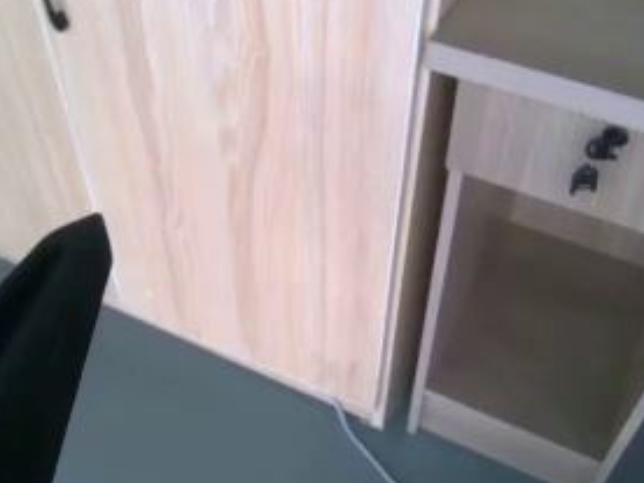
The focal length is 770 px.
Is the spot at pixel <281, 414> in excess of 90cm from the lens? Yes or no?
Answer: Yes.
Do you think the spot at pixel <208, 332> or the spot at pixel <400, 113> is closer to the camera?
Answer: spot at pixel <400, 113>
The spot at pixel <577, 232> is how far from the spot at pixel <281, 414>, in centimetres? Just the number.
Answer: 55.9
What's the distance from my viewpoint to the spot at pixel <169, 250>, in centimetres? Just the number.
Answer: 107.2
